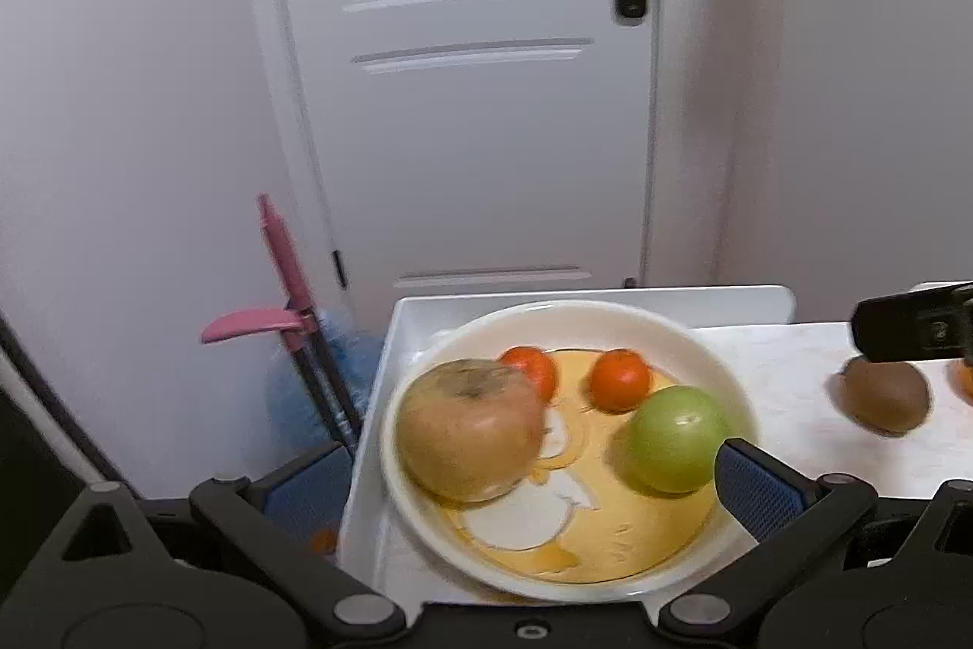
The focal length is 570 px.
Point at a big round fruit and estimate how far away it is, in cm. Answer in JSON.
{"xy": [678, 429], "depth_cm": 25.9}
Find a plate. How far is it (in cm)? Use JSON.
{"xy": [560, 495], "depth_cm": 28.7}
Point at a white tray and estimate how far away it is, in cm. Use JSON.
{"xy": [381, 550], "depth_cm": 25.7}
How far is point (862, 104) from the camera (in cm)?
66.4
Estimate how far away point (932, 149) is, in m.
0.52
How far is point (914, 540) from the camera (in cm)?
6.7
